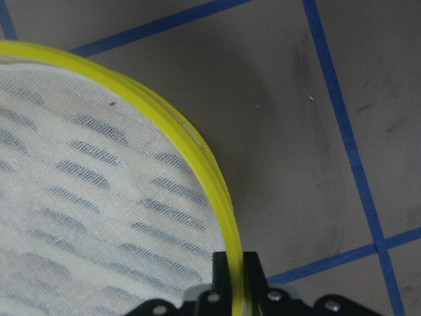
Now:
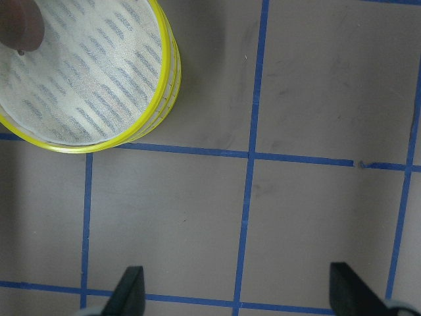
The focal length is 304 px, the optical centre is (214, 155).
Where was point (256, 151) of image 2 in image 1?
[386, 235]
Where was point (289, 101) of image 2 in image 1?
[407, 138]
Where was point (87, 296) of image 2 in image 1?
out of view
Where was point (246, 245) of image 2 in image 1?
out of view
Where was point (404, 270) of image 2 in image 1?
out of view
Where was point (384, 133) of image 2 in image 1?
out of view
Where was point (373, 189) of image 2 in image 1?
out of view
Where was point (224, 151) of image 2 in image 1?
[335, 257]
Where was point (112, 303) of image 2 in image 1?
on the gripper
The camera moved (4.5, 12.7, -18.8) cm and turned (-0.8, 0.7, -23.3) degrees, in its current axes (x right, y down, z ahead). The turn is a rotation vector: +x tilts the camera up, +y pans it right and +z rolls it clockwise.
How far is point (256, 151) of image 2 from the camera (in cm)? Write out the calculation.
In image 1: (386, 235)
Lens distortion: small
Corrected for the turn = (386, 235) rotated by (0.8, -0.7, 23.3) degrees = (336, 290)
Parallax in y = 290 − 151 = 139 px
Pixels from centre = 290 − 155 = 135 px
Depth = (focal length × move down − pixels from centre × move ahead) / parallax = (304 × 12.7 − 135 × (-18.8)) / 139 = (3860.8 − (-2538)) / 139 = 6398.8 / 139 = 46.0 cm
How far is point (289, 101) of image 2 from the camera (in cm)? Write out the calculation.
In image 1: (407, 138)
Lens distortion: small
Corrected for the turn = (407, 138) rotated by (0.8, -0.7, 23.3) degrees = (394, 210)
Parallax in y = 210 − 101 = 109 px
Pixels from centre = 210 − 155 = 55 px
Depth = (focal length × move down − pixels from centre × move ahead) / parallax = (304 × 12.7 − 55 × (-18.8)) / 109 = (3860.8 − (-1034)) / 109 = 4894.8 / 109 = 44.9 cm
